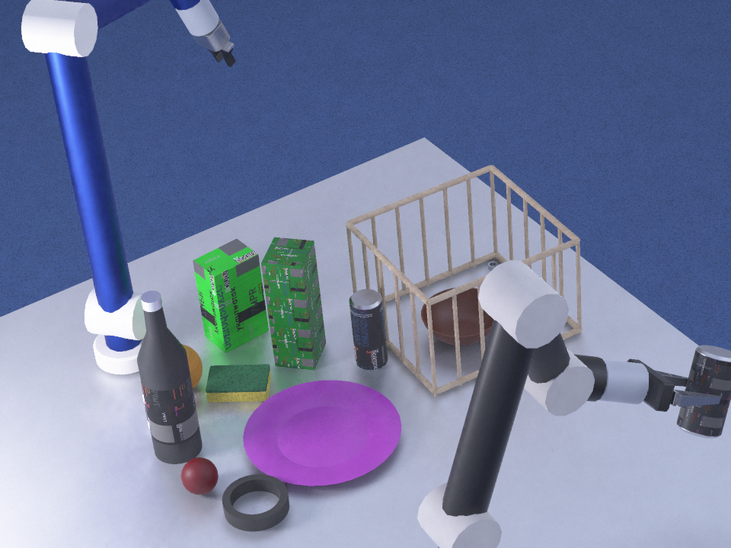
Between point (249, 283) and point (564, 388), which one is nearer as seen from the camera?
point (564, 388)

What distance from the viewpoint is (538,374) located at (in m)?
2.73

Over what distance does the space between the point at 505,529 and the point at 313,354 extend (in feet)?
1.62

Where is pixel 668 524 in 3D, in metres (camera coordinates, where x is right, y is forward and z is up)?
(0.443, 2.941, -0.367)

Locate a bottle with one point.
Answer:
(167, 387)

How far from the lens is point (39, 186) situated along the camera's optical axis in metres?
5.42

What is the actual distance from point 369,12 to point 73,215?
1.25 m

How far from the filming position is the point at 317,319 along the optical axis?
10.766 feet

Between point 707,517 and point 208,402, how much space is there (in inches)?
32.56

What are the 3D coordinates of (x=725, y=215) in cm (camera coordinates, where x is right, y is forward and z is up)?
(90.6, 506.5, 14.9)

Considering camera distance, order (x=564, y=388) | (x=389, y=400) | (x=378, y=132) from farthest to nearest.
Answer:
(x=378, y=132), (x=389, y=400), (x=564, y=388)

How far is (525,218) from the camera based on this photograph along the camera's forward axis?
333.5 centimetres

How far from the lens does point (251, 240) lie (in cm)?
359.6

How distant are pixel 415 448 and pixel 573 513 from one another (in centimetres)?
28.4

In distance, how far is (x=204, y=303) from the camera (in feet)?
10.91

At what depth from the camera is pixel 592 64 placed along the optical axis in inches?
224.14

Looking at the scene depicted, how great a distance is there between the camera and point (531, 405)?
3.18 meters
